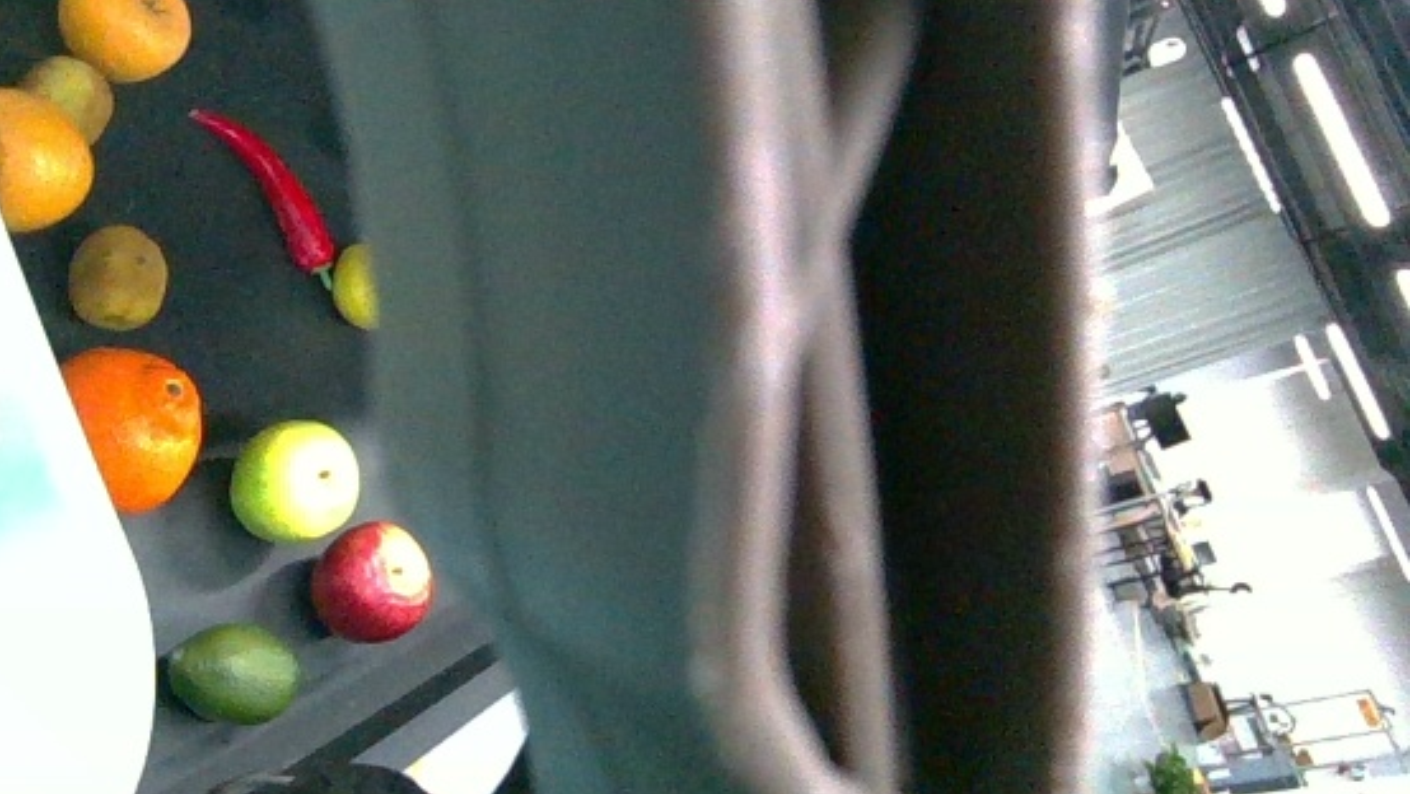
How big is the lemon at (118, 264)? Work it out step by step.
Physical size ≈ 6.3 cm
Endpoints: (118, 225), (118, 329)
Apparent size = 329 − 225 = 104 px
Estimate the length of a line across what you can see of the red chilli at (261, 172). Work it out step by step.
Physical size ≈ 14.0 cm
Endpoints: (221, 115), (329, 268)
Apparent size = √((329 − 221)² + (268 − 115)²) = 187 px
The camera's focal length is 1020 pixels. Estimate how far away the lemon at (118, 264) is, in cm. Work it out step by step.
Depth = focal length × physical size / apparent size = 1020 × 6.3 / 104 = 61.8 cm
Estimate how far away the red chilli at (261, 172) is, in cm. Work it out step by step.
Depth = focal length × physical size / apparent size = 1020 × 14.0 / 187 = 76.4 cm
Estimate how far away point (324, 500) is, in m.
0.65
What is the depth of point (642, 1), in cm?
7.7
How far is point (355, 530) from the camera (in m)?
0.69
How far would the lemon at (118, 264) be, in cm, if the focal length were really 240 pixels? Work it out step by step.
Depth = focal length × physical size / apparent size = 240 × 6.3 / 104 = 14.5 cm
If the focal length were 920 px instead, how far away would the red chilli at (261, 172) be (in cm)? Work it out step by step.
Depth = focal length × physical size / apparent size = 920 × 14.0 / 187 = 68.9 cm
